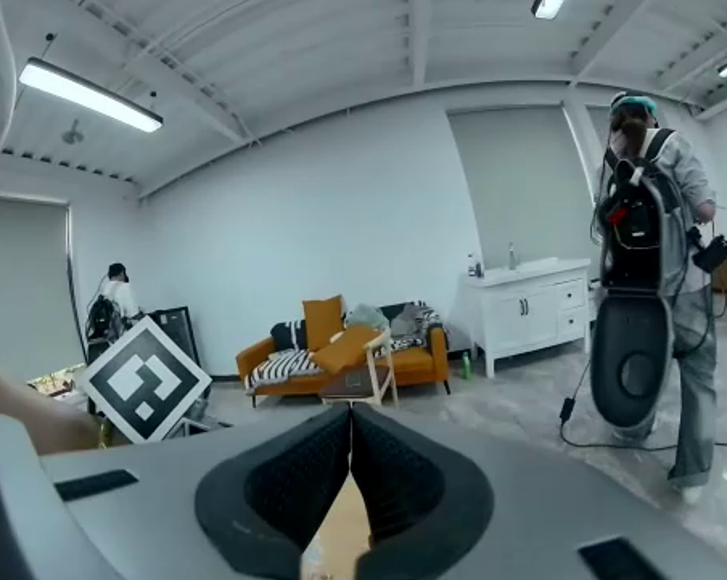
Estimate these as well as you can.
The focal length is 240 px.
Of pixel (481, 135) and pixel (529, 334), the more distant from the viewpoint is pixel (481, 135).
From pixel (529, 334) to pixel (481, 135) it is 1.98 meters.
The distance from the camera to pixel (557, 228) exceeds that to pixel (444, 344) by 0.47 meters.
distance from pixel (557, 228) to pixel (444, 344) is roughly 1.81 meters
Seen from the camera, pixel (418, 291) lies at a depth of 2.26 meters.
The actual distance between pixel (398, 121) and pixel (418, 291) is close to 1.73 meters.
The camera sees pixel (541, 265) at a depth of 1.96 meters.
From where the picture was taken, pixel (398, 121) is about 2.14 meters away.
